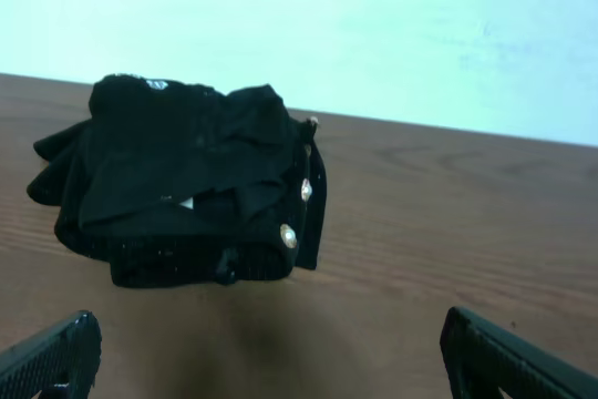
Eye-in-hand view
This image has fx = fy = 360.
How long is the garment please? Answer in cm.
The true length of the garment, not its pixel size, is 33.4 centimeters.
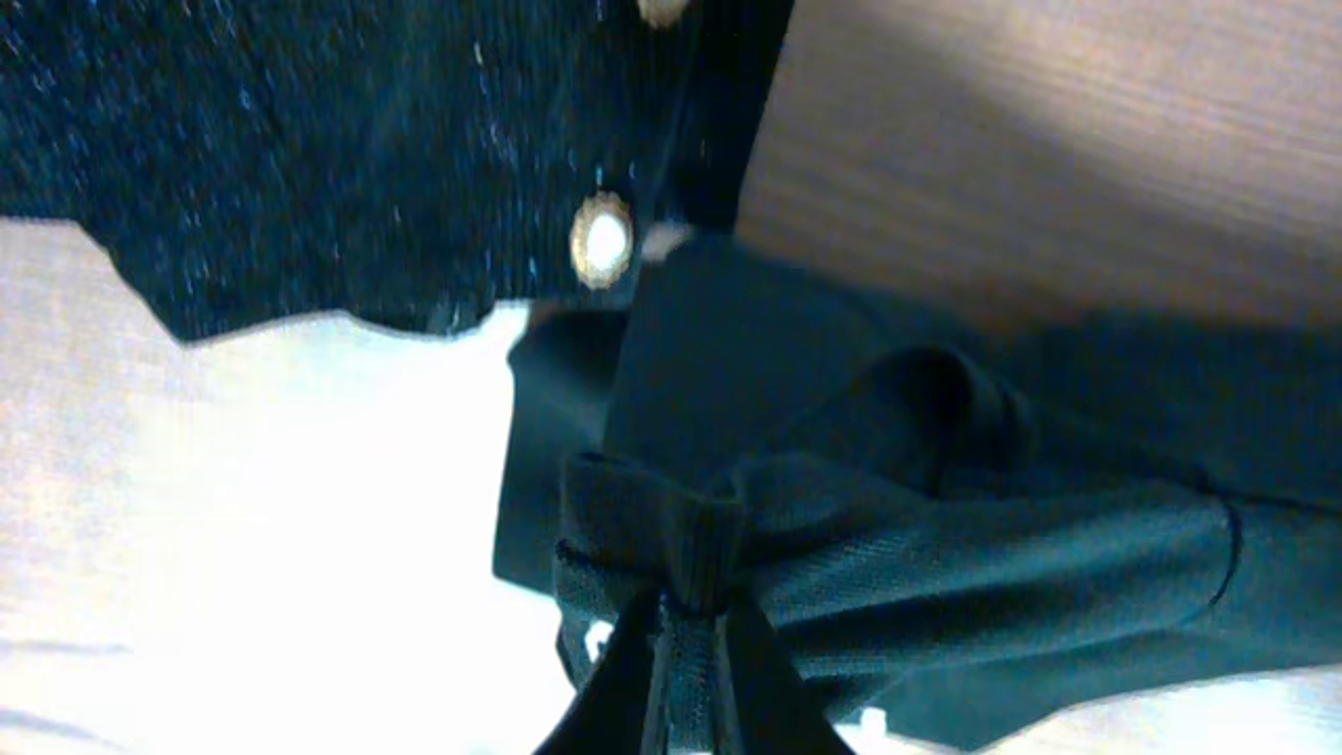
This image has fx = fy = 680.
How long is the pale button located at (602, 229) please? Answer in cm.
The true length of the pale button located at (602, 229), not its pixel size, is 2.5 centimeters.
